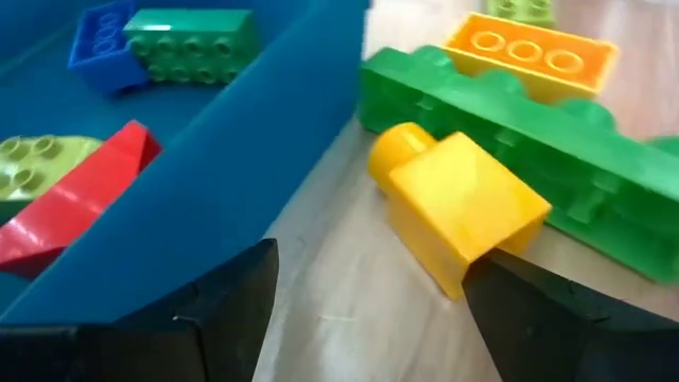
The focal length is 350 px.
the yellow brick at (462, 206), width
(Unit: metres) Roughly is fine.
about 0.04 m
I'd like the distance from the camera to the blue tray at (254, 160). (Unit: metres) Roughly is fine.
about 0.11 m
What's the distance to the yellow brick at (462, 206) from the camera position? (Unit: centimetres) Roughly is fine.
about 10 cm
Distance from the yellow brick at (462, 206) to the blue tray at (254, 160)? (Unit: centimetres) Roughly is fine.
about 6 cm
